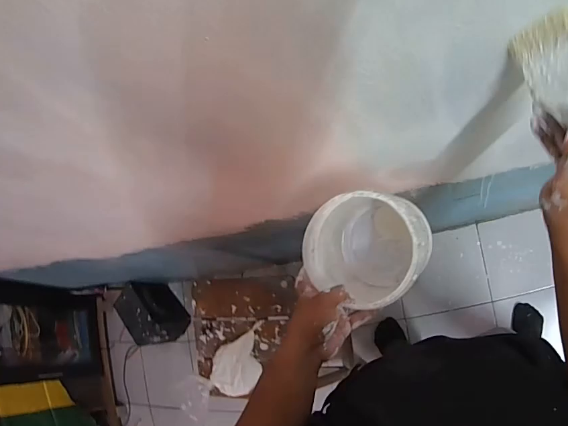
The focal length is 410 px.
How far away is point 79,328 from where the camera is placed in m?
1.682

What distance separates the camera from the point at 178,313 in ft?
5.252

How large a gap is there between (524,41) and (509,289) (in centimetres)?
106.9

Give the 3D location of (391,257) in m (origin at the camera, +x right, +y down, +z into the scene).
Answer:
(0.167, 0.071, 0.632)

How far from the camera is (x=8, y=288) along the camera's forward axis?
141.7cm

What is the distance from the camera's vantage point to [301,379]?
43.7 centimetres

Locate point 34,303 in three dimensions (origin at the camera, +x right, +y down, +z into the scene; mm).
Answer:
(-1079, 399, 1500)

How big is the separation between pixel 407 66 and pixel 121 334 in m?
1.915

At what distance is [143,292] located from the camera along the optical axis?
1.549 metres

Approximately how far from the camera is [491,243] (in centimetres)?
123.0

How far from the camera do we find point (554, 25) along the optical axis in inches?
10.98

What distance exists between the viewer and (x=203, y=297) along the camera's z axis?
1.037m

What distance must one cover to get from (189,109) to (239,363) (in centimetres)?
69.1

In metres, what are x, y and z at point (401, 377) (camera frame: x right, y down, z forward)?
(0.360, 0.542, 1.232)

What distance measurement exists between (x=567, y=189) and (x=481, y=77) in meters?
0.156

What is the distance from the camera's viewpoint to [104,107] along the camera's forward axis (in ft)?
1.188
